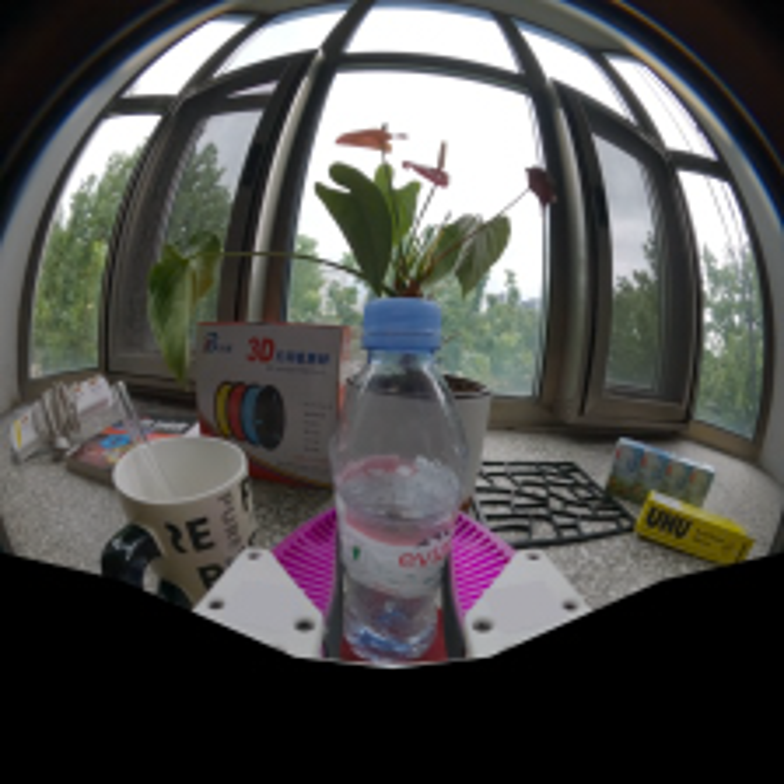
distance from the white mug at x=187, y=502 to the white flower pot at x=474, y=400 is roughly 256 millimeters
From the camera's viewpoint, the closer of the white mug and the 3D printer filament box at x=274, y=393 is the white mug.
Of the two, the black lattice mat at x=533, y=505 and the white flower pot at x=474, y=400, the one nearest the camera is the white flower pot.
